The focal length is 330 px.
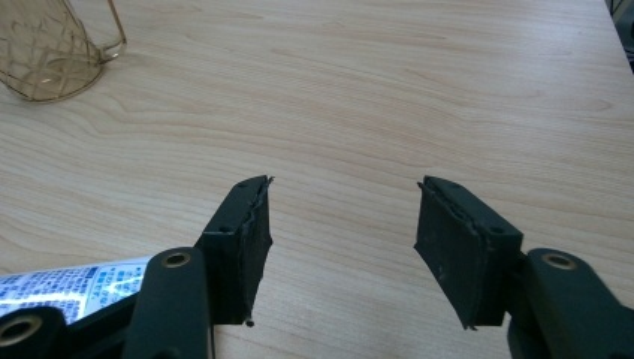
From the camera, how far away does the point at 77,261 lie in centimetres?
16.8

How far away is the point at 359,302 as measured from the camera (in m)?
0.148

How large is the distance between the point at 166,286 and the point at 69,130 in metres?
0.235

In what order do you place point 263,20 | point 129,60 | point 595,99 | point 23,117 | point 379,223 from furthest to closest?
1. point 263,20
2. point 129,60
3. point 23,117
4. point 595,99
5. point 379,223

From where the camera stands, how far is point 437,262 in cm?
9.4

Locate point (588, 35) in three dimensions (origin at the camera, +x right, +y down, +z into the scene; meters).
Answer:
(0.231, -0.122, 0.274)

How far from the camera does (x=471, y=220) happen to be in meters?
0.078

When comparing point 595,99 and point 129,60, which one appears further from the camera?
point 129,60

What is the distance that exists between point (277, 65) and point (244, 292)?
0.231 meters

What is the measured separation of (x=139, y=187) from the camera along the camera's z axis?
196 millimetres

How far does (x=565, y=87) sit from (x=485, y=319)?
23.4 cm

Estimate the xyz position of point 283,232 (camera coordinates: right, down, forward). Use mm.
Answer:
(-18, 28, 173)

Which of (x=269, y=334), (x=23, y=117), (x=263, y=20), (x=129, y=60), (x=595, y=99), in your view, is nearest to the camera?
(x=269, y=334)

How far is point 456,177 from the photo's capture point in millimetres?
189

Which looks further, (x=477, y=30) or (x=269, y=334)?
(x=477, y=30)

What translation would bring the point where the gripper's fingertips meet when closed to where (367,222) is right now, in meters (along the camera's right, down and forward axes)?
(0.018, 0.016, 0.061)

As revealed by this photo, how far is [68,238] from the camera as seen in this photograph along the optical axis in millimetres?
177

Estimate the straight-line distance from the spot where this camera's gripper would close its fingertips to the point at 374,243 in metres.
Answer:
0.063

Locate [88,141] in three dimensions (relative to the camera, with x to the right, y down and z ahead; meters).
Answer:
(-0.158, -0.026, 0.224)

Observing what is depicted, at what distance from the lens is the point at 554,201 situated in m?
0.175

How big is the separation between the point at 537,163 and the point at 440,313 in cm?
11.4

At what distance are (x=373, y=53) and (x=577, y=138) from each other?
0.158m

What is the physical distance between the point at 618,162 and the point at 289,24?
27.5 cm

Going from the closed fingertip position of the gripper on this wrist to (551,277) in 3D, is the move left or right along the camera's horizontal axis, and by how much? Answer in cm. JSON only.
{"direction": "right", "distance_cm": 3.7}

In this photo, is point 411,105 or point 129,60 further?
point 129,60

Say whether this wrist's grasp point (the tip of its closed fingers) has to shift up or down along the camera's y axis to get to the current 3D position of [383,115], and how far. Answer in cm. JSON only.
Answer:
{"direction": "up", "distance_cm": 5.0}

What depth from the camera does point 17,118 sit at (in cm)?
24.4
